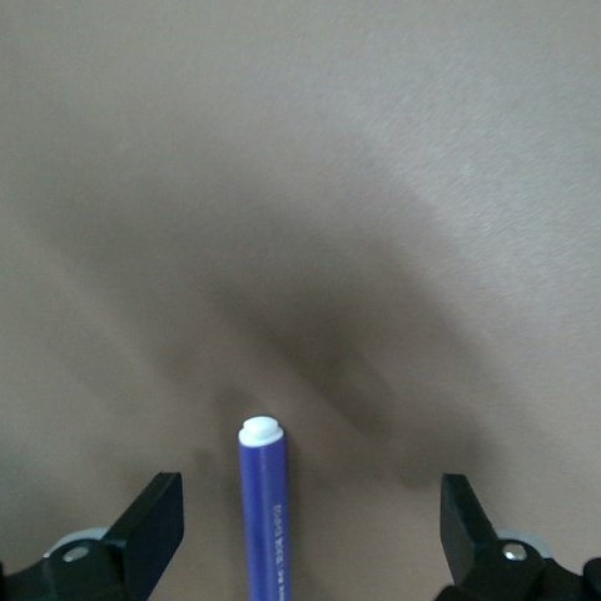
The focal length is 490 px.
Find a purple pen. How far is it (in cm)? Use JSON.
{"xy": [264, 507], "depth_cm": 16.7}
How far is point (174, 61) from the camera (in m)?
0.152
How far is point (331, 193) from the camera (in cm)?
15.4
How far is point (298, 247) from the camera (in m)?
0.158
